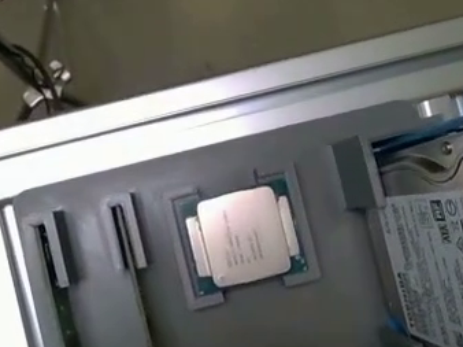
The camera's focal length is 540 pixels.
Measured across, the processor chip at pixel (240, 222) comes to 3.8 cm.
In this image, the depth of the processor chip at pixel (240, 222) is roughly 25.5 cm.
